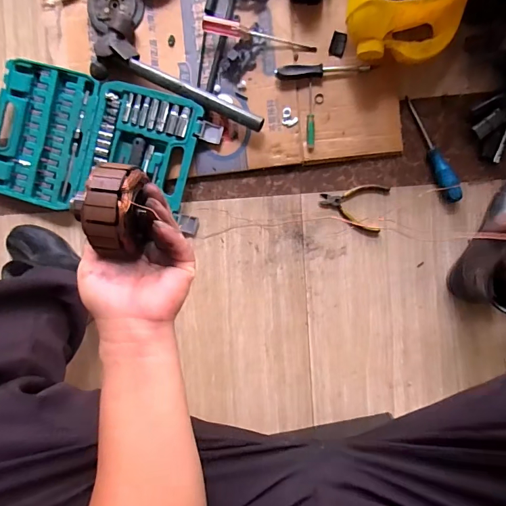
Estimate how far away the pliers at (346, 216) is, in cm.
67.8
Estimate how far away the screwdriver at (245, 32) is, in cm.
66.0
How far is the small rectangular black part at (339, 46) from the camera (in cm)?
66.0
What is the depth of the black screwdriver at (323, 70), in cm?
65.9
